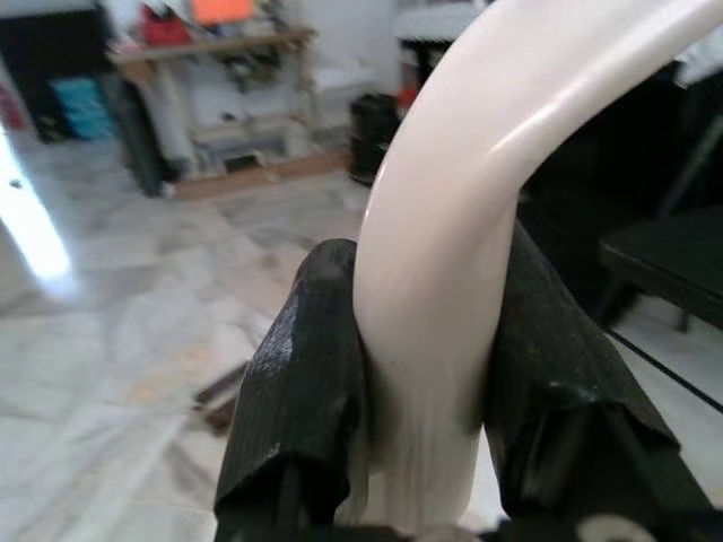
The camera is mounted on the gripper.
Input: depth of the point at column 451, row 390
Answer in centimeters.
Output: ~6.5 cm
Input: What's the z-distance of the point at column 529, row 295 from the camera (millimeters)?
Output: ~65 mm
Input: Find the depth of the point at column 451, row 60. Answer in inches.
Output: ~2.5 in
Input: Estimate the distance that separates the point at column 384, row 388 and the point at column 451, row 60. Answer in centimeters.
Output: ~4.7 cm
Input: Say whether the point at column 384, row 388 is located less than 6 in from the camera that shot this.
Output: Yes
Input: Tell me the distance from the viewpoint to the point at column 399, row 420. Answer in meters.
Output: ~0.069 m
